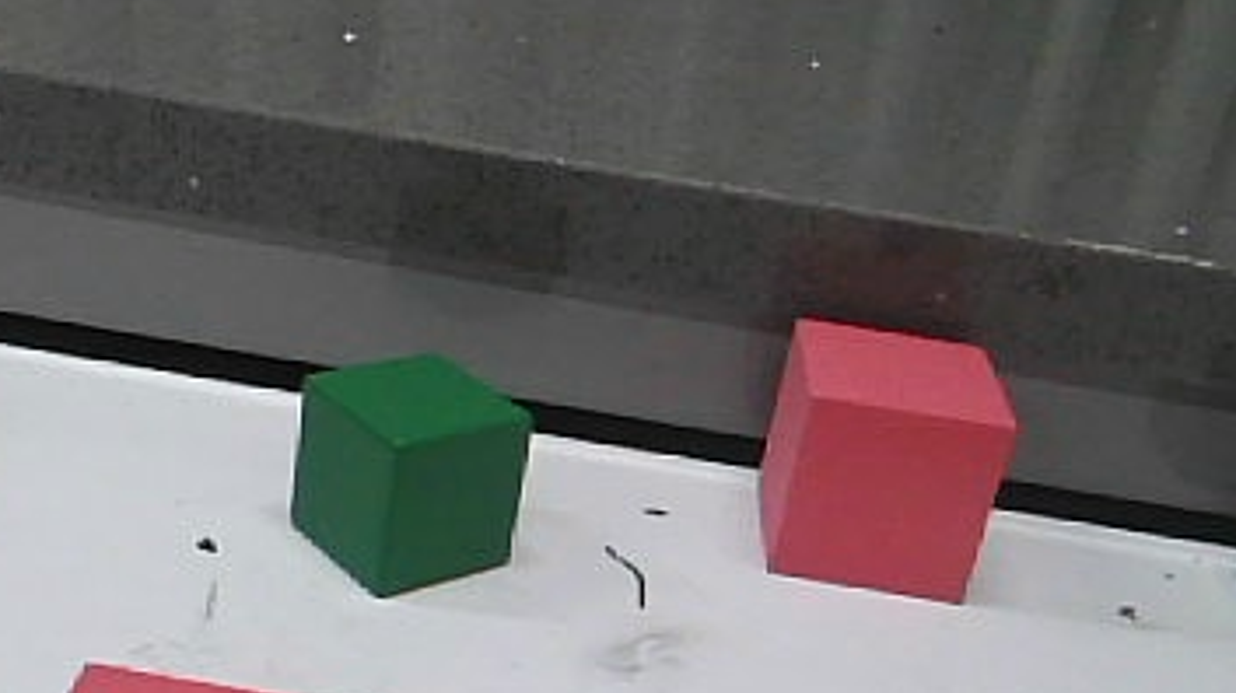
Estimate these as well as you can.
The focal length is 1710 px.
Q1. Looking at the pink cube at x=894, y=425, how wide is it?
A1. 0.07 m.

